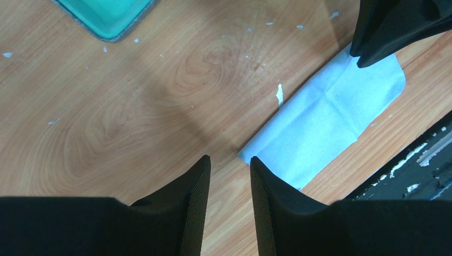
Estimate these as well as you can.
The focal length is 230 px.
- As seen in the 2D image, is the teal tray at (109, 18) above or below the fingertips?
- above
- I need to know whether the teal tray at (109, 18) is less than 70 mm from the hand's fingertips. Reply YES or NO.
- NO
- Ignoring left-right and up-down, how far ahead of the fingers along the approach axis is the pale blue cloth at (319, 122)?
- 1.4 in
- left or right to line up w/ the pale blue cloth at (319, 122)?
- right
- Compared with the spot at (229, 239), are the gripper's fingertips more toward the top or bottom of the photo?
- top
